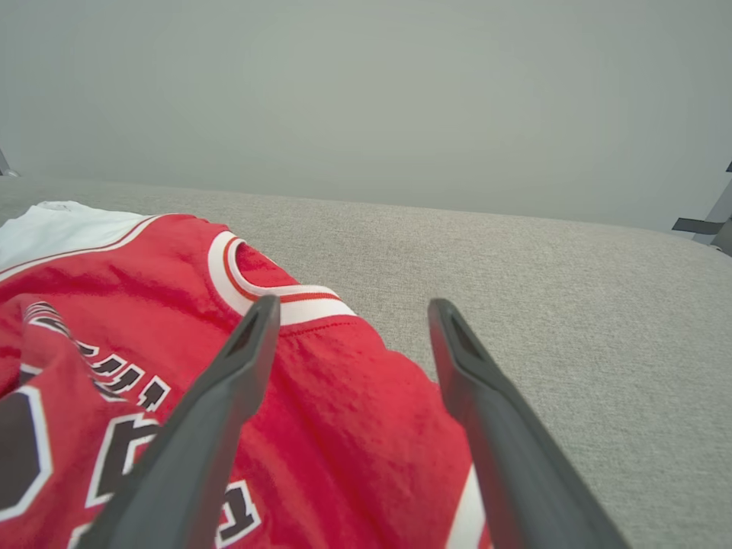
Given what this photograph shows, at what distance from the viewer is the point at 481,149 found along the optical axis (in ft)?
1.698

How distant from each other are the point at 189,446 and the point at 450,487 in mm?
95

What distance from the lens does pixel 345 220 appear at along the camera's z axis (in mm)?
341

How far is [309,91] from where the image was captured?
49.9 cm

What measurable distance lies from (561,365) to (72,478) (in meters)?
0.227

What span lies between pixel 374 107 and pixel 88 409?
48.1cm

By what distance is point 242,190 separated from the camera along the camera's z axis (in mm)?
603

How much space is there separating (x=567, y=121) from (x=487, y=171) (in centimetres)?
11.0

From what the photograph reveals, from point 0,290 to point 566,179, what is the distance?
0.604 m

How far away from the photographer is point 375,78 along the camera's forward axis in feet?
1.578

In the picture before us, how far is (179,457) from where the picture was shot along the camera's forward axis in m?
0.059

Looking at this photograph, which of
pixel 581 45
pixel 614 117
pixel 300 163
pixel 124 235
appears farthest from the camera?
pixel 300 163

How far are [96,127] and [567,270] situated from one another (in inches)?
27.54

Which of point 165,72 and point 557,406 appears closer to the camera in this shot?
point 557,406

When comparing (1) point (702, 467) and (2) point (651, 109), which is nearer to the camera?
(1) point (702, 467)

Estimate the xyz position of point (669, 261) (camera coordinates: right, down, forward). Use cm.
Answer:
(25.5, -1.1, 32.6)

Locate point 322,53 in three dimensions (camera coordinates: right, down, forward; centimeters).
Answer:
(-5.5, -28.1, 46.9)

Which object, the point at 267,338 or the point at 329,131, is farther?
the point at 329,131

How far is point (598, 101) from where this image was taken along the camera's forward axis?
46.5cm

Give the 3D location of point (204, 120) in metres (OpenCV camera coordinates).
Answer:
(-0.243, -0.232, 0.544)

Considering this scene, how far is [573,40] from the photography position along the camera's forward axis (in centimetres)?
43.0

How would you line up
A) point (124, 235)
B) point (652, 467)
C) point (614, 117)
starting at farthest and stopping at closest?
point (614, 117) > point (124, 235) > point (652, 467)

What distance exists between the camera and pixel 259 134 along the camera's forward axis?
545mm
